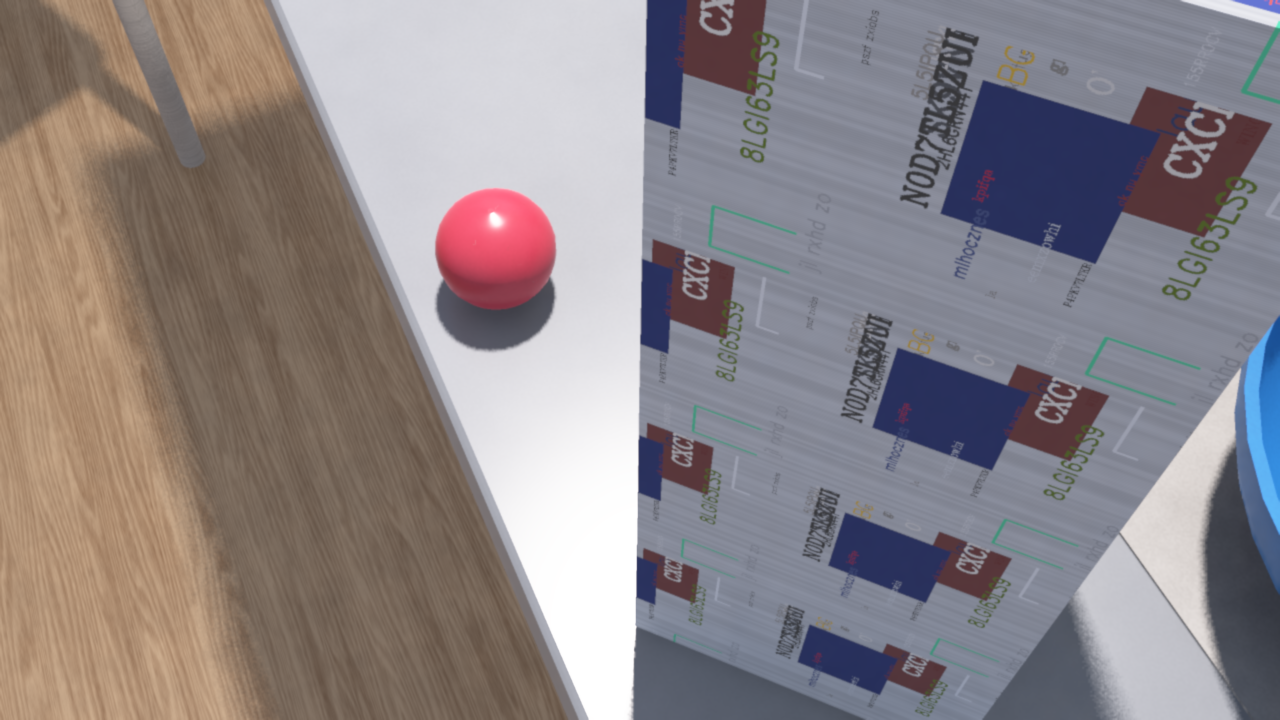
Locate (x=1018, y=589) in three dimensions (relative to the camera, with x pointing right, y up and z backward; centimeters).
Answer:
(6.2, -3.8, -22.3)

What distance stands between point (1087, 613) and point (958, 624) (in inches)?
3.36

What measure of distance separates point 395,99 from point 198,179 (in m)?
1.189

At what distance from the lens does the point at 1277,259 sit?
5.60 inches

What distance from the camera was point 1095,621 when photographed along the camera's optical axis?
0.312 m

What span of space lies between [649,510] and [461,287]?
0.106 meters

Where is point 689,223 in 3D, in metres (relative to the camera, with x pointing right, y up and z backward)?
(0.007, 0.018, -0.178)

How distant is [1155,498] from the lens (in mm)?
327

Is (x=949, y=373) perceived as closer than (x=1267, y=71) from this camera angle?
No

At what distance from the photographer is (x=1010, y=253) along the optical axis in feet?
0.519

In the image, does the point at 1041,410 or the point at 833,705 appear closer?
the point at 1041,410

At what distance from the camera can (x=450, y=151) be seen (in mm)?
385

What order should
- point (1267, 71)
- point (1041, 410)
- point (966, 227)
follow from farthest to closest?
point (1041, 410) → point (966, 227) → point (1267, 71)

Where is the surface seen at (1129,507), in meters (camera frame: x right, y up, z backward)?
(0.069, -0.021, -0.190)

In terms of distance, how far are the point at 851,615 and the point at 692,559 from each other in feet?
0.107

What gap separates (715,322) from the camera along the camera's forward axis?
0.195 m

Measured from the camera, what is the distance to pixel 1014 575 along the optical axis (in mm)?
219

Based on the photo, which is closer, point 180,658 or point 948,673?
point 948,673

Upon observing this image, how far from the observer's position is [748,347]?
0.645ft

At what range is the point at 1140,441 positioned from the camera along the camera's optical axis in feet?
0.581

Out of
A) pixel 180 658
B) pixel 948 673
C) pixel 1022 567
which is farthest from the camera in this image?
pixel 180 658

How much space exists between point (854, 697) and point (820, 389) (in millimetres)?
116

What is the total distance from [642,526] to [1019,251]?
123 mm
